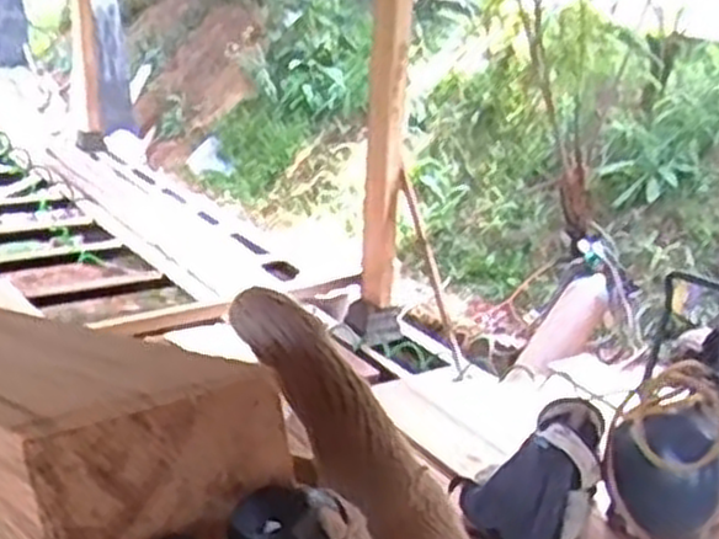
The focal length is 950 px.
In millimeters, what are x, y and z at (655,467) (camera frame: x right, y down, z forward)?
(631, 422, 1981)

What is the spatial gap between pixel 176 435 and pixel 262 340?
0.083 m

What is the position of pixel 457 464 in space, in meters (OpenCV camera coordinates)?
(0.254, 0.508, 2.413)

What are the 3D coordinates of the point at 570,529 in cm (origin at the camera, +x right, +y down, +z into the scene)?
(46.5, 57.3, 202.9)

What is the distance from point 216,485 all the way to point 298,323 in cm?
8.2

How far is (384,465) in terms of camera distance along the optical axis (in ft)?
0.975

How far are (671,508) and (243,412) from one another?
198.6 centimetres

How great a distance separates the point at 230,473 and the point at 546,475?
1796 millimetres

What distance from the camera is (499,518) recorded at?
2032 millimetres

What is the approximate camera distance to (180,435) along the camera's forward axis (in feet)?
0.776

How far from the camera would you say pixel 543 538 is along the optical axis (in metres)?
1.959

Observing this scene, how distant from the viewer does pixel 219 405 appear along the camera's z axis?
0.795 feet

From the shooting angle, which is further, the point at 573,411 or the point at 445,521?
the point at 573,411

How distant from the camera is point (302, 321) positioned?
31.5 centimetres

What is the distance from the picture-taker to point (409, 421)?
2657 millimetres

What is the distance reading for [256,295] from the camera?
318 mm

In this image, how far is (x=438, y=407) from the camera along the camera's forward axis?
277.0 cm

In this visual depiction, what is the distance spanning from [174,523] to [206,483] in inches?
0.52

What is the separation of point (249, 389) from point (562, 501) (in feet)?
5.922
